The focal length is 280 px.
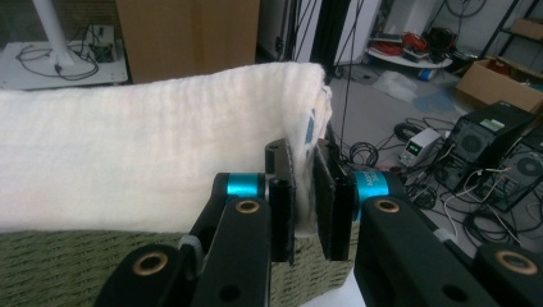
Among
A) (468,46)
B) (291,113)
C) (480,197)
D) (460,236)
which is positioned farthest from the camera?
(468,46)

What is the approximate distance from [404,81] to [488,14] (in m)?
1.102

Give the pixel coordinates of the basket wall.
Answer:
(63, 269)

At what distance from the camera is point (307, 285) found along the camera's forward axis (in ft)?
0.824

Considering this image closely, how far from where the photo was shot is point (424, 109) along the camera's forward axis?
6.761 feet

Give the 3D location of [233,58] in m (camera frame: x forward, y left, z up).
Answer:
(1.749, 0.235, 0.597)

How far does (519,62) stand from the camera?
95.23 inches

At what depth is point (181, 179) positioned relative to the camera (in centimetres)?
10.2

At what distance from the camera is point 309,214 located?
8.3cm

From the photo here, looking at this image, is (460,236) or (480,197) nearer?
(460,236)

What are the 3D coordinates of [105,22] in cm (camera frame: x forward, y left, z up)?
(212.3, 127.2, 100.6)

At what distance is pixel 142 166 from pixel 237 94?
0.148 ft

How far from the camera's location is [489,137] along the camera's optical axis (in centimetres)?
117.3

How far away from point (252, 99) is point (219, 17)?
5.432 ft

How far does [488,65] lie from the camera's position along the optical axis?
210.9cm

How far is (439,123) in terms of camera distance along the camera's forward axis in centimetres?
193.1

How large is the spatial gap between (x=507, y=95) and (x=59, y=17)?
3.181 m

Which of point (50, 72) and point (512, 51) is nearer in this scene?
point (50, 72)
